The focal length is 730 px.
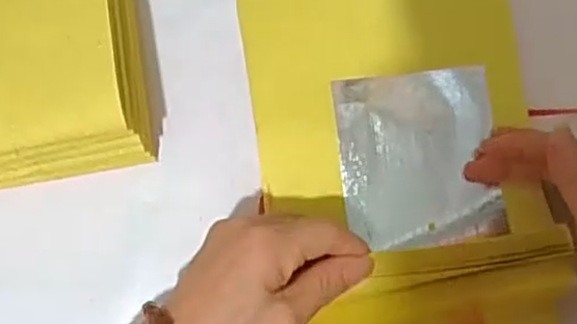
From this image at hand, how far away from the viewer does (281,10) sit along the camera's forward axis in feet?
1.42

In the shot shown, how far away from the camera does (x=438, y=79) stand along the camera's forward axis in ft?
1.40

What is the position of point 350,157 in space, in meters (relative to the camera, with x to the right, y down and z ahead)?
(0.036, -0.003, 0.420)

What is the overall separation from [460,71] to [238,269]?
0.600 ft

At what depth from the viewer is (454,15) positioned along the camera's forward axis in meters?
0.43

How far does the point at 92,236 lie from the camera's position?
1.658ft

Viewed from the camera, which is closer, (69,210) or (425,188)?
(425,188)

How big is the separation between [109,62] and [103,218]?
15.7cm

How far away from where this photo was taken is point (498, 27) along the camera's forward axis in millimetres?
426

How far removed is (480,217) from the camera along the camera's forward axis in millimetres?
413

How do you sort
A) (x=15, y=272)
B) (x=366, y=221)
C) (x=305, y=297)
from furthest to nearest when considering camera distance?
(x=15, y=272)
(x=366, y=221)
(x=305, y=297)

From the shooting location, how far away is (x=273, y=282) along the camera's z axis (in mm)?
337

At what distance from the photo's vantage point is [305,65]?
431mm

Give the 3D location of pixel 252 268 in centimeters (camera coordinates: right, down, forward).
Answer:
(-1.7, 4.9, 33.7)

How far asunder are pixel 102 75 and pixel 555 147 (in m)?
0.23

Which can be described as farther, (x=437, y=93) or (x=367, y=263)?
(x=437, y=93)

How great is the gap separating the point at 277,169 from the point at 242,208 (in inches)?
1.25

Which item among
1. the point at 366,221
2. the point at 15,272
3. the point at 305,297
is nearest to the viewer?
the point at 305,297

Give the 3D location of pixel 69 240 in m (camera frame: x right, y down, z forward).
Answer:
(-0.150, 0.054, 0.504)

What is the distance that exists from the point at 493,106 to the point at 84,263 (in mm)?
291

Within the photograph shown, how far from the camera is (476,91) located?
42.4 centimetres

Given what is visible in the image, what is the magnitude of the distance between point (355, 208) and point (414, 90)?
0.08 m

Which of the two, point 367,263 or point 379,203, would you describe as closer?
point 367,263
